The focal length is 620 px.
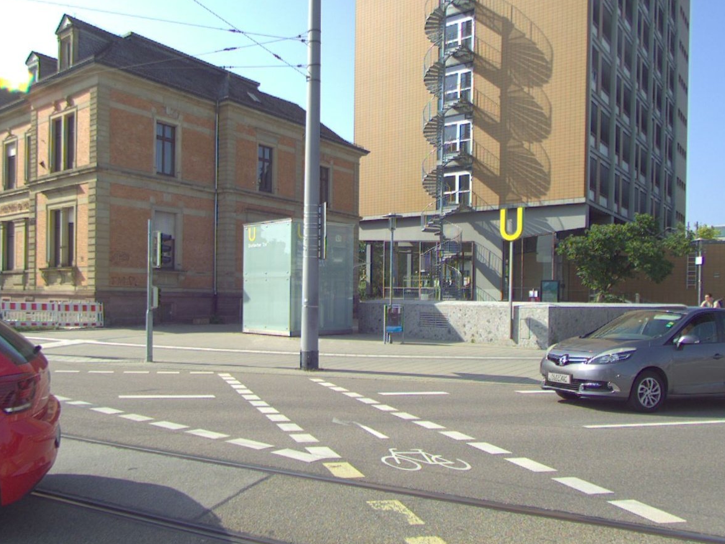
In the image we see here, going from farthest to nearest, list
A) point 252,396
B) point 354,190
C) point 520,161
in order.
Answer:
point 520,161 → point 354,190 → point 252,396

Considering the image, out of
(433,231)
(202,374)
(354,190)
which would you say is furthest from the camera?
(433,231)

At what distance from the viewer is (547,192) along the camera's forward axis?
43.0 m

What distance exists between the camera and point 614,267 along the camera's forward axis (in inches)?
1608

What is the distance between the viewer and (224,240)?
3037 cm

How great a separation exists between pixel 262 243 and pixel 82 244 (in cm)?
870

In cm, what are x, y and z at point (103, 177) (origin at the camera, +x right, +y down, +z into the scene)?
(-1105, -393, 2533)

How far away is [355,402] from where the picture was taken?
9.55 metres

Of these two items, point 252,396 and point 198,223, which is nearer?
point 252,396

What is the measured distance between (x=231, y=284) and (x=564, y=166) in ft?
79.0

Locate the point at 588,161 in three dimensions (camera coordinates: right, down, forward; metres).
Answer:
(14.15, -6.72, 41.89)

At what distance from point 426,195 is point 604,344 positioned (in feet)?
125

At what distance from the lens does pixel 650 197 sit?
195 ft

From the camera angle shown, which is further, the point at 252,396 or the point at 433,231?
the point at 433,231

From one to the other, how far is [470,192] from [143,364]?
34709mm

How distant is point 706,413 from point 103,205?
22.8 metres

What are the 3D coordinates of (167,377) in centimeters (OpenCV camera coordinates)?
(-384, 201, 1172)

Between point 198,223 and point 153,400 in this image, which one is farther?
point 198,223

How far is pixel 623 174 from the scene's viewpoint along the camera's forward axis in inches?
2003

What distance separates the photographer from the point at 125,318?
2595 centimetres

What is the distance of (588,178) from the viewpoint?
4195cm

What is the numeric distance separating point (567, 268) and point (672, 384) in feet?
118

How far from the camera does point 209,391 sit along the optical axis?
33.1 feet
